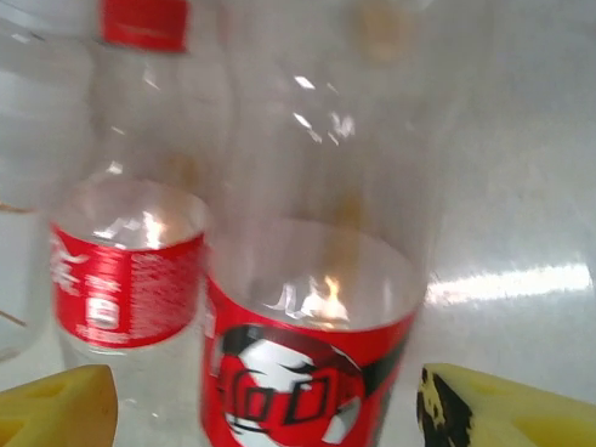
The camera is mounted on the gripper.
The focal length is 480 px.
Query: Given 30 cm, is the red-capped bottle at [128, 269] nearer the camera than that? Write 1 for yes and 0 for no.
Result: 1
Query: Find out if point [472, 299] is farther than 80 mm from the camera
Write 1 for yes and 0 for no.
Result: 1
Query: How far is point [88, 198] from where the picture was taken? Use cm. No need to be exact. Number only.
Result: 17
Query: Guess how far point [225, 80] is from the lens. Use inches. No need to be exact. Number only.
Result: 7
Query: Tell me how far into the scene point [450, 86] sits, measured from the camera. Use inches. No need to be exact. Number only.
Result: 6
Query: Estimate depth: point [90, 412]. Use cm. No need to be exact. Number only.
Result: 8
